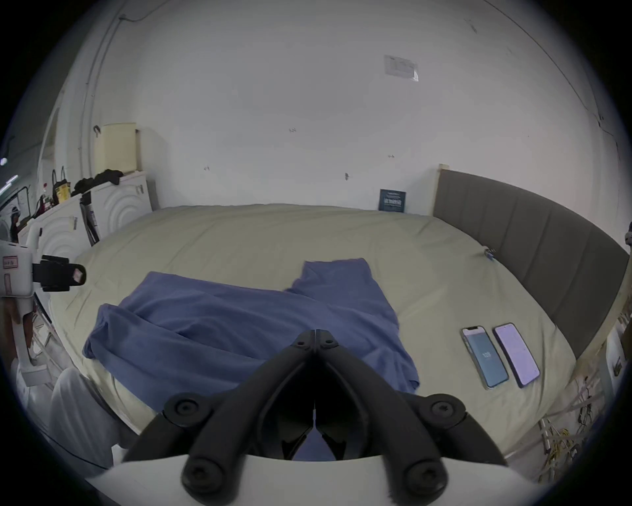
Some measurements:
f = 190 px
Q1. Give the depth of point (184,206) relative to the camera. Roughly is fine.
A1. 113 centimetres from the camera.

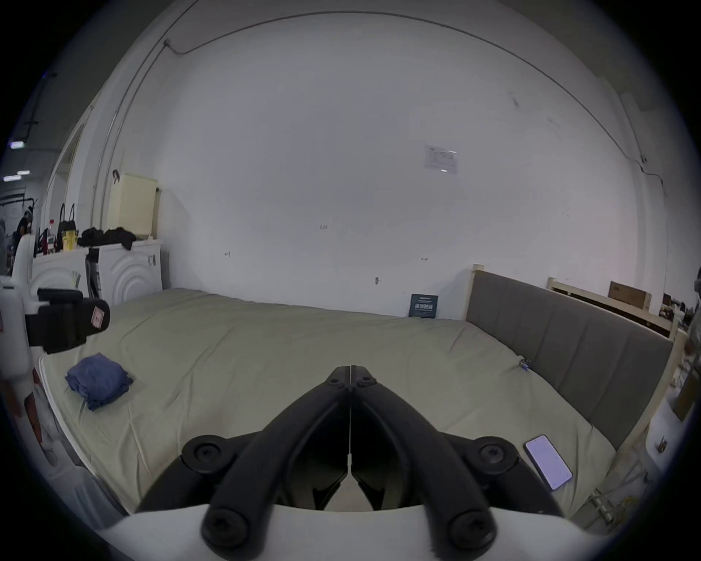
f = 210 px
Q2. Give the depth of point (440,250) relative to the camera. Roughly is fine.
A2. 117 centimetres from the camera.

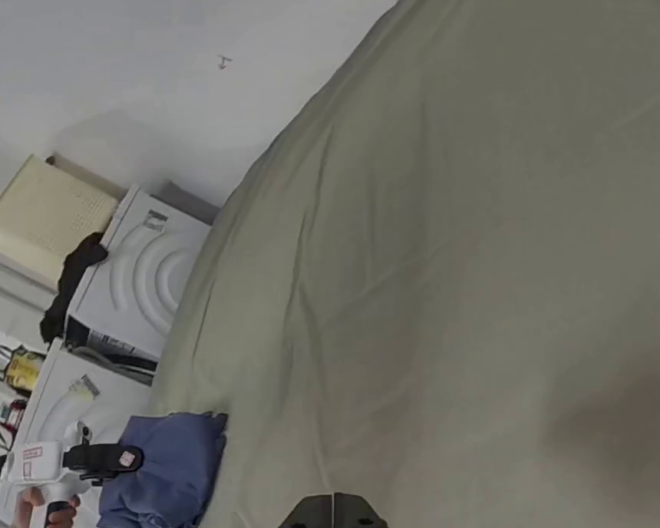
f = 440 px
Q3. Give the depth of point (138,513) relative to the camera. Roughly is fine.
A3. 46 centimetres from the camera.

